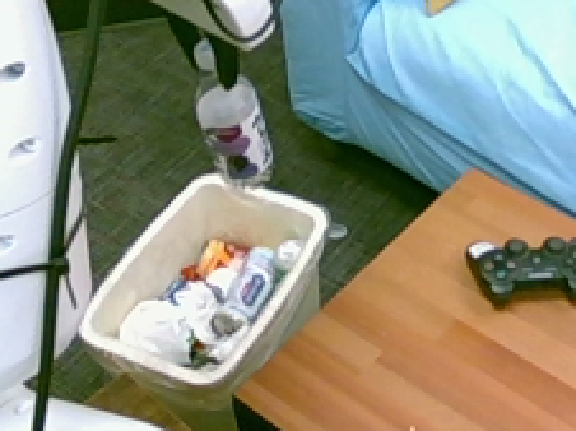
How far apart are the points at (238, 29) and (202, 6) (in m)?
0.052
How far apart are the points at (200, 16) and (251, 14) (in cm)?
7.0
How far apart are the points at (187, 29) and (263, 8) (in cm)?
13.4
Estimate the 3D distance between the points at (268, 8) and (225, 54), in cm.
10.4
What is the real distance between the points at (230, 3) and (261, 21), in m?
0.042
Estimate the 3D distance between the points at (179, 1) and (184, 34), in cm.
6.5
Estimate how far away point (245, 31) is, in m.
0.913
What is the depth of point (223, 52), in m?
1.000
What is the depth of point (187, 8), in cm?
95.8
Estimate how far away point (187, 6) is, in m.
0.955
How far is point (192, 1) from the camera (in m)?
0.940
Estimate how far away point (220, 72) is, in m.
1.024
